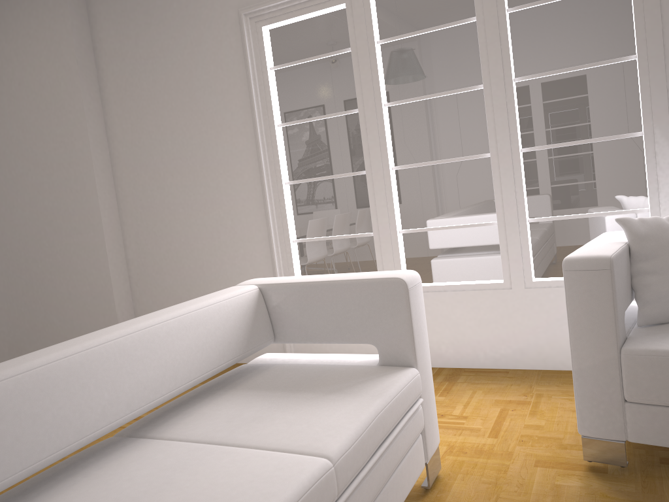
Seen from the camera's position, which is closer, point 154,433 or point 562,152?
point 154,433

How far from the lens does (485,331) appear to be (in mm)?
3553

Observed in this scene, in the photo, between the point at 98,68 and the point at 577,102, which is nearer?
the point at 577,102

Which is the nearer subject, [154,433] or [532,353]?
[154,433]

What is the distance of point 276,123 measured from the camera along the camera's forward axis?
403 cm

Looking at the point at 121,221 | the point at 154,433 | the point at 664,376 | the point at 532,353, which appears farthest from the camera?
the point at 121,221

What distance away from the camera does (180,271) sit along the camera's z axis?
454cm

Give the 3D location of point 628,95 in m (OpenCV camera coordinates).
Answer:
(1.58, -0.77, 3.10)

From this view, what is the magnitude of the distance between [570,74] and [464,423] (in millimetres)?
1967

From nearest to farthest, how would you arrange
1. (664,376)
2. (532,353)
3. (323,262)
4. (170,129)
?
(664,376)
(532,353)
(323,262)
(170,129)

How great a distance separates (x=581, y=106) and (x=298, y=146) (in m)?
1.80

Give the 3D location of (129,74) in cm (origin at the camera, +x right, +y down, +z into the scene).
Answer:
(-160, -128, 451)

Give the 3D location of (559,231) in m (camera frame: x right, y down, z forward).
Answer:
(1.30, -0.04, 3.34)

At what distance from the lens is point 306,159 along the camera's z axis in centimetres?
399

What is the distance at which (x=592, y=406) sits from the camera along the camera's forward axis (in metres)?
2.22

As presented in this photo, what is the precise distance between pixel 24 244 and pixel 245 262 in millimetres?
2175

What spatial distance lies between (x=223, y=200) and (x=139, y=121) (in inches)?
38.4

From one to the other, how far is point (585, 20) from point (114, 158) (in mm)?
3541

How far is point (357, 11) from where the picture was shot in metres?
3.64

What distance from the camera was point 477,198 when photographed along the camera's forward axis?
352 cm

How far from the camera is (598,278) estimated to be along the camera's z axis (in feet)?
7.05

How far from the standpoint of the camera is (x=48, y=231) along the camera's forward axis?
16.0 ft

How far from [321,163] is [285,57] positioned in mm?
762
